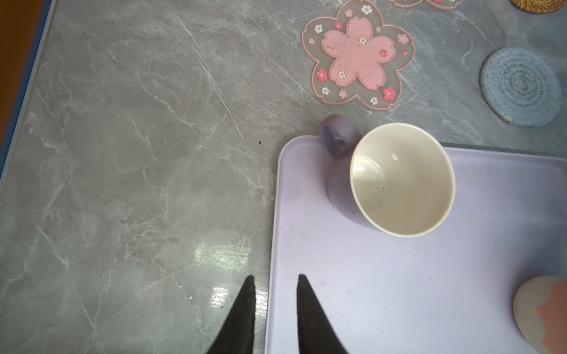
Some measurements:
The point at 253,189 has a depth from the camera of 24.5 cm.
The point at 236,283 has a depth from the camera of 23.1 cm.
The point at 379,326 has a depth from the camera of 22.6 cm.
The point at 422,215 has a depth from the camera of 17.4 cm.
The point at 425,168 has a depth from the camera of 18.1 cm.
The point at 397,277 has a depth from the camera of 23.3 cm.
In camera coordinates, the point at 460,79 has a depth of 27.1 cm.
